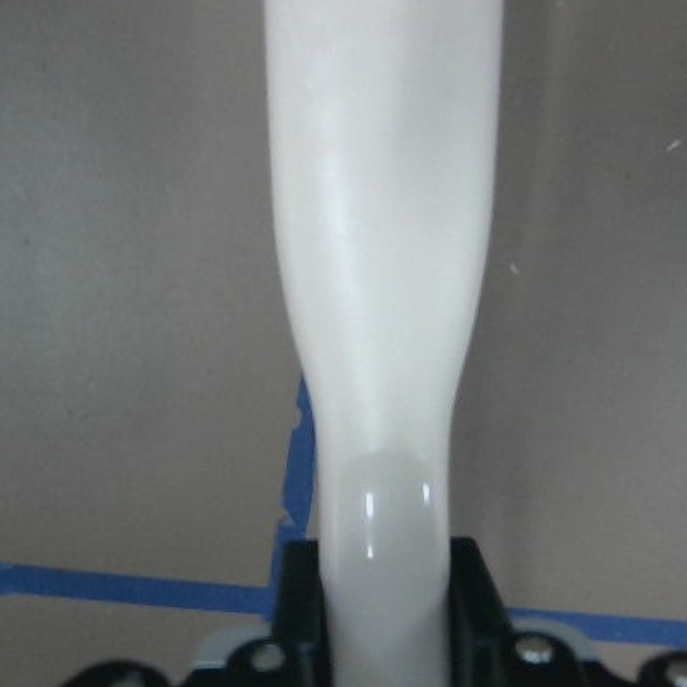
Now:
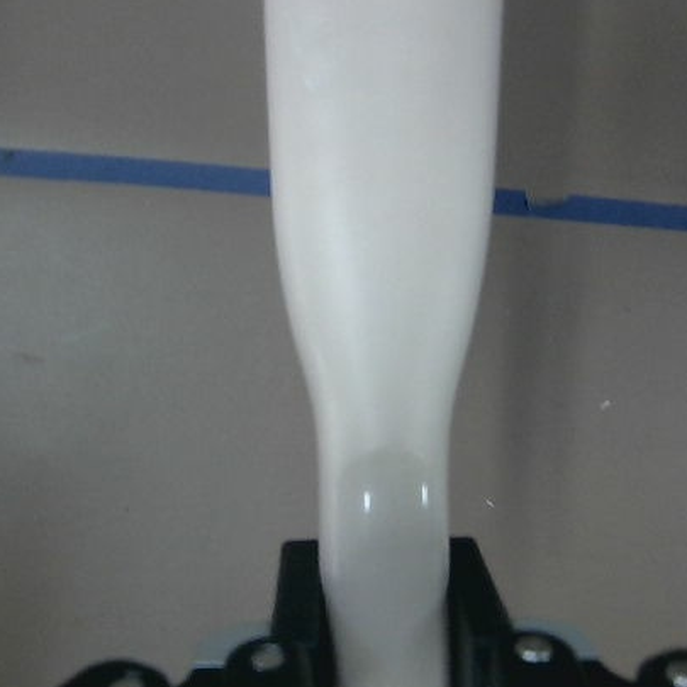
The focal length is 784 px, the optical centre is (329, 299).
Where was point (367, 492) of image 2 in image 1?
moved
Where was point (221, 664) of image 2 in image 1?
on the gripper
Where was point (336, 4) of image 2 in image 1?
moved
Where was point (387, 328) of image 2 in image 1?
moved
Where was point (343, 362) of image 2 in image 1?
moved
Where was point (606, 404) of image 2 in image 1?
[674, 147]
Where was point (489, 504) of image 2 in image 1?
[514, 272]
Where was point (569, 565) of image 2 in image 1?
[608, 362]
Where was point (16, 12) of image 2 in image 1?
out of view
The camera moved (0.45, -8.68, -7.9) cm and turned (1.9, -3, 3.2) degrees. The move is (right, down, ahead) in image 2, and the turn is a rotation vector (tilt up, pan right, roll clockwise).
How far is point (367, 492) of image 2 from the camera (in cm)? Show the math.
Same point in image 1: it moved, so can't triangulate
Depth by eye ≈ 13.4 cm
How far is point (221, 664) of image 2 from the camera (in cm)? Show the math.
Same point in image 1: it moves with the camera, so can't triangulate
Depth by eye ≈ 12.0 cm
